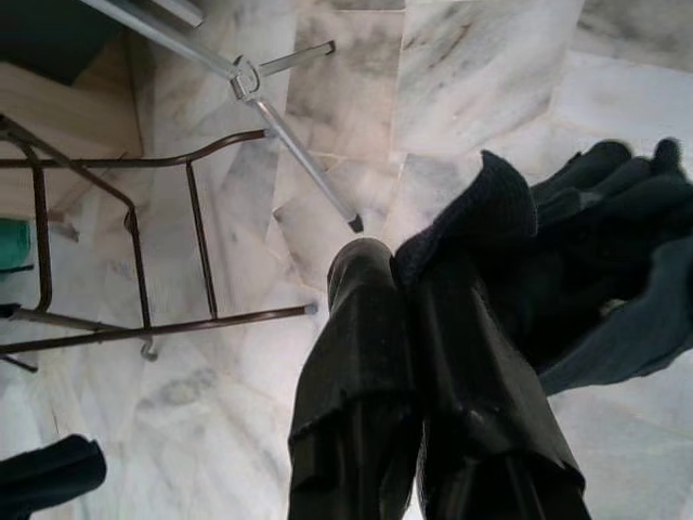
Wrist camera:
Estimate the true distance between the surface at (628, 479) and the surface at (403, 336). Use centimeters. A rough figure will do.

80 cm

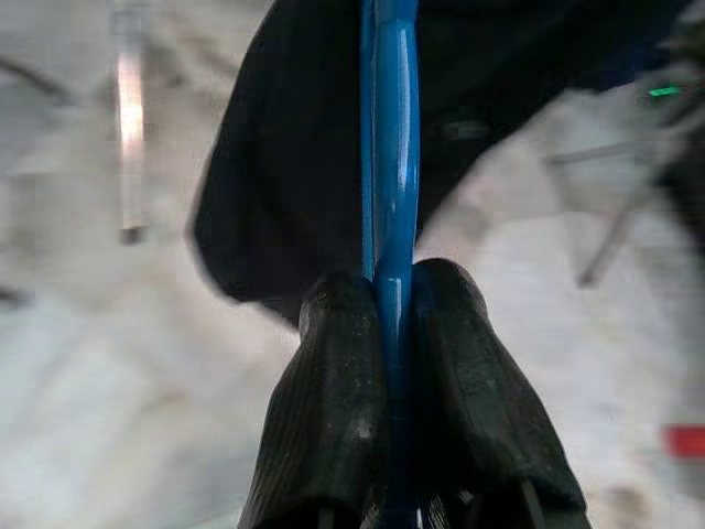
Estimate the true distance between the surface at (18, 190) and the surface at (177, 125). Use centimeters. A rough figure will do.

32 cm

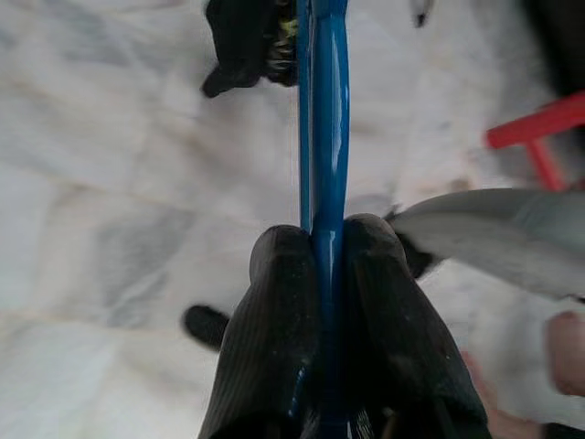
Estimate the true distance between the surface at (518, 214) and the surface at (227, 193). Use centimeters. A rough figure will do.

61 cm

